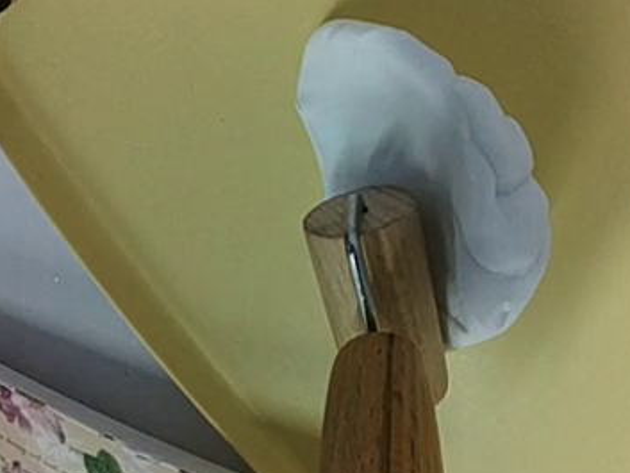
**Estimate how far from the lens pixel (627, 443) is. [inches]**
~7.1 in

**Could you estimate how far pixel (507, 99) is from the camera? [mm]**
~163 mm

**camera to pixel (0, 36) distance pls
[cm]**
~21.0 cm

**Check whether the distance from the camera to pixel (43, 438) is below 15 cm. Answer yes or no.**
No

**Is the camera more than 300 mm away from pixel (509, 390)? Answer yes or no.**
No

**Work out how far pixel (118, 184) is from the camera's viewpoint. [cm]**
~21.1 cm

